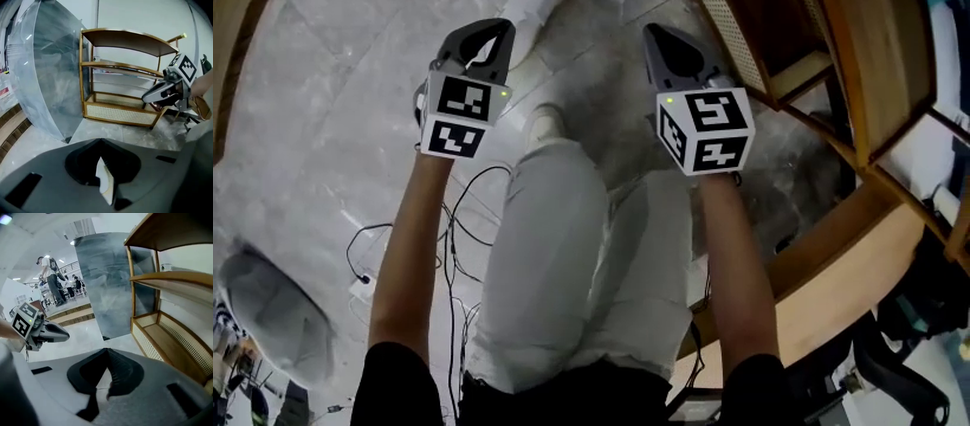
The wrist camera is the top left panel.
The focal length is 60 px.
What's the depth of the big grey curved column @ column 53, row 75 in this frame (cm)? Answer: 19.4 centimeters.
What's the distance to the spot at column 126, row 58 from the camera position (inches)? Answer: 25.0 inches.
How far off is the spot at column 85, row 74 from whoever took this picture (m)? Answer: 0.514 meters.
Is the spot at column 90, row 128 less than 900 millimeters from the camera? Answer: Yes.
